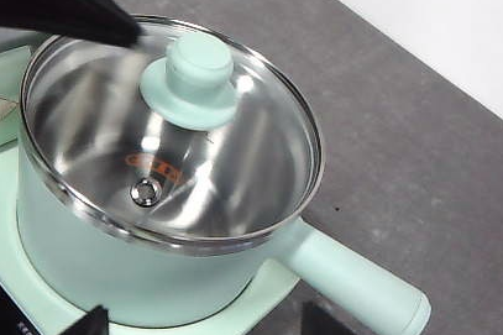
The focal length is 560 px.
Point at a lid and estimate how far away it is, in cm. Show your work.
Pixel: (110, 111)
Endpoints: (23, 98), (321, 171)
Apparent size = sqrt((321 - 23)^2 + (171 - 98)^2) = 307 px
Actual size: about 15.3 cm
Depth = focal length * actual size / apparent size = 560 * 15.3 / 307 = 27.9 cm
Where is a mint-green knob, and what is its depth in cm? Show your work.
Pixel: (187, 87)
Endpoints: (164, 116), (230, 53)
Apparent size = sqrt((230 - 164)^2 + (116 - 53)^2) = 91 px
Actual size: about 4.3 cm
Depth = focal length * actual size / apparent size = 560 * 4.3 / 91 = 26.5 cm
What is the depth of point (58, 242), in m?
0.272
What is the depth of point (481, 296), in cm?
47.2
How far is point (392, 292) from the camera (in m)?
0.286
